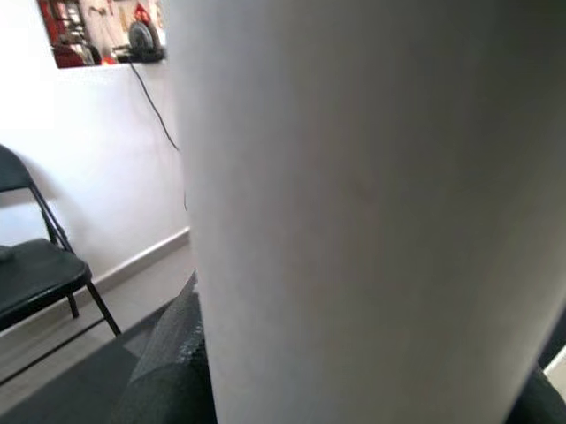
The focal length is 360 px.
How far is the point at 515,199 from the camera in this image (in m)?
0.046

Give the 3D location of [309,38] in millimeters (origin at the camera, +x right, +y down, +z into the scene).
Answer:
(3, -21, 43)

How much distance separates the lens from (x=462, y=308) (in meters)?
0.052

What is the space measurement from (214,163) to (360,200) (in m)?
0.021

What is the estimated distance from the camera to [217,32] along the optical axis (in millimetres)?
45

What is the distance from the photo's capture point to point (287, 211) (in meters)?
0.050

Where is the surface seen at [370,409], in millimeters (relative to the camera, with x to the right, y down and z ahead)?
(15, 34, 61)

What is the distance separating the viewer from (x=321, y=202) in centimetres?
4.9

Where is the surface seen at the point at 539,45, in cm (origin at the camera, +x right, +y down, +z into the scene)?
(2.8, -1.8, 3.9)

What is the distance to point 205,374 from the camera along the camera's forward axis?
2.50 inches

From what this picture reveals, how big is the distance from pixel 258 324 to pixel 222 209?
0.065ft

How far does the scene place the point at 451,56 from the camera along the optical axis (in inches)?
1.57

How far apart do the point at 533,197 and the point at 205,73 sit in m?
0.046

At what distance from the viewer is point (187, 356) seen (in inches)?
2.45

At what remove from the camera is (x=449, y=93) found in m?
0.041

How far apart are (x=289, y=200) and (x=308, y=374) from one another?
3.0 centimetres

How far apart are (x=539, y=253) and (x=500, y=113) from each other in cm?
2.2
